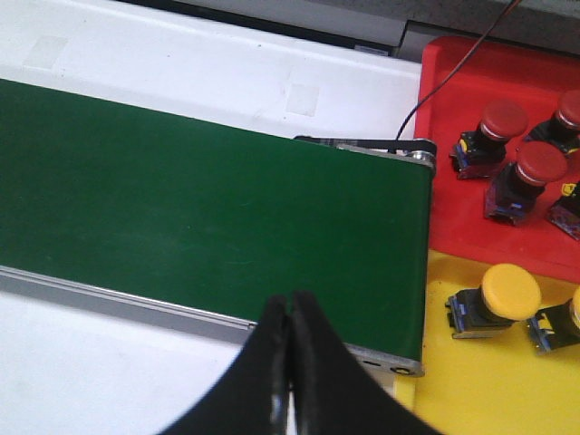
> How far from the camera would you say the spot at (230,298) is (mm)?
291 millimetres.
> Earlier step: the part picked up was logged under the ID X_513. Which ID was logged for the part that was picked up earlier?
The part was logged under the ID X_513.
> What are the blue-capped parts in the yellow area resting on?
Their caps are yellow, not blue; they rest on a yellow surface.
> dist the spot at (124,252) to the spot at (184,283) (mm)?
47 millimetres.
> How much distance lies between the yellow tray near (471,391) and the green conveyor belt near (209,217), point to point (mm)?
233 millimetres.
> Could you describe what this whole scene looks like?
A dark green rectangular surface with a metallic edge lies across a white tabletop, seen from above. To its right are a red area and a yellow area holding dark parts with round caps. The dark, blurry tip of what looks like a gripper pokes in at the bottom.
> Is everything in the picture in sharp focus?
No, the dark shape at the bottom is blurry while the rest looks fairly sharp.
